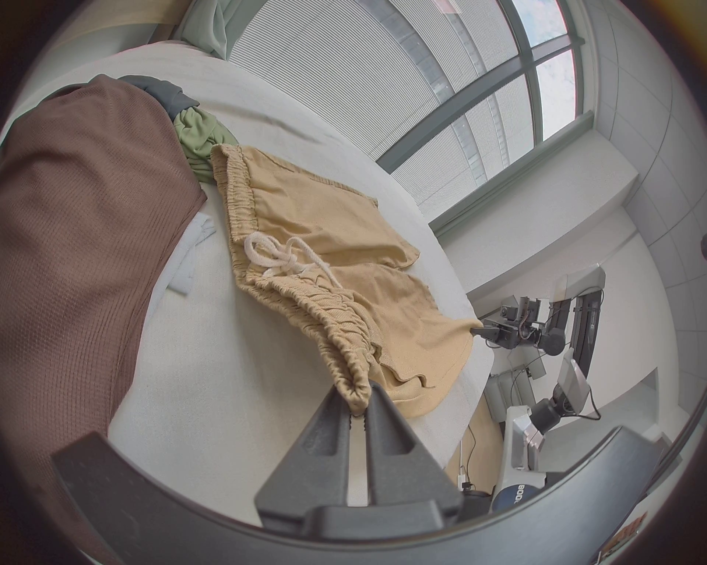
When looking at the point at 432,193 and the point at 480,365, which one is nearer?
the point at 480,365

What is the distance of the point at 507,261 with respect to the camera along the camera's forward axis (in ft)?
5.29

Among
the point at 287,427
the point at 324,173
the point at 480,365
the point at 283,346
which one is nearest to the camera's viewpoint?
the point at 287,427

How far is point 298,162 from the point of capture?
0.35 meters

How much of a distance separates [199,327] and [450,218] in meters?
2.23

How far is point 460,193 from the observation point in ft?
5.68

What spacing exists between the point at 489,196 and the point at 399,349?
218.3 cm

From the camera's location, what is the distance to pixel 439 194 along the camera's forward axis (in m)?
1.71

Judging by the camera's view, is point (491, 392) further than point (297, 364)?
Yes

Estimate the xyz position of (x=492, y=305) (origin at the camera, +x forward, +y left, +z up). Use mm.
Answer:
(2084, -1771, -276)

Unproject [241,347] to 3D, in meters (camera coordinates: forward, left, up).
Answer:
(0.137, 0.091, -0.052)

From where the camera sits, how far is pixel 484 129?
1112mm

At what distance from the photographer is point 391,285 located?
346 millimetres

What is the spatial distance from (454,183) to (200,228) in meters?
2.07

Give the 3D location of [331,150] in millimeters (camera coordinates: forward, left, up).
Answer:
(562, 72, 447)

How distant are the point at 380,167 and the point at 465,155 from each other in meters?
0.81

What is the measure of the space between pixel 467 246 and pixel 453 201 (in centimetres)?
50.8

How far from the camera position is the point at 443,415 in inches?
11.41

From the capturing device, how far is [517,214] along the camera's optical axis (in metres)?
1.52

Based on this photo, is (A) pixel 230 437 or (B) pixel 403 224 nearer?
(A) pixel 230 437

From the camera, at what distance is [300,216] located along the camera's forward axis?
22.3cm

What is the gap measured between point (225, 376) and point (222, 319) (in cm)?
4.7

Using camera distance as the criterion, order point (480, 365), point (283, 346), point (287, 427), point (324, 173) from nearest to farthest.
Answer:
point (287, 427) → point (283, 346) → point (324, 173) → point (480, 365)
